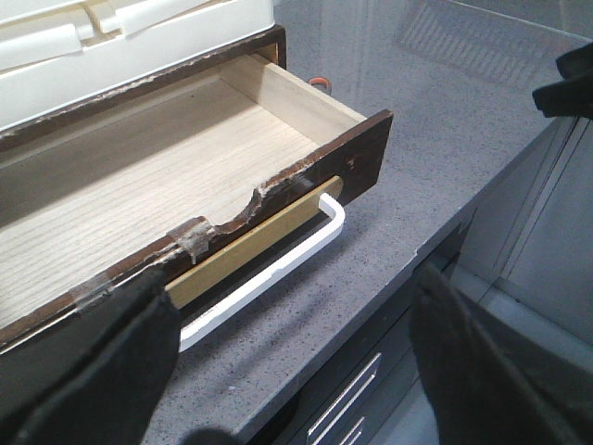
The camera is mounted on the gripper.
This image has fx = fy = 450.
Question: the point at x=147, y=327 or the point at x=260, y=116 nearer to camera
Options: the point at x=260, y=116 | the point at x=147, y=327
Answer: the point at x=147, y=327

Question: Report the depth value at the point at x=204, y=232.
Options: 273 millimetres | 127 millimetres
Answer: 273 millimetres

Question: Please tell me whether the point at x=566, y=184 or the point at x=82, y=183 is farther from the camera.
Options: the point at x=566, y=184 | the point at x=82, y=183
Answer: the point at x=566, y=184

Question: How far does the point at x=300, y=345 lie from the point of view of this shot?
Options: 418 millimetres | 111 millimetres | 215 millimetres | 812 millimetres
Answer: 418 millimetres

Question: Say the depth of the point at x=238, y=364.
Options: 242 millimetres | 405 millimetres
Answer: 405 millimetres

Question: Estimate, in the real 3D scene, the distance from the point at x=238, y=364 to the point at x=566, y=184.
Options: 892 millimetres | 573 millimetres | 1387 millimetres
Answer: 892 millimetres

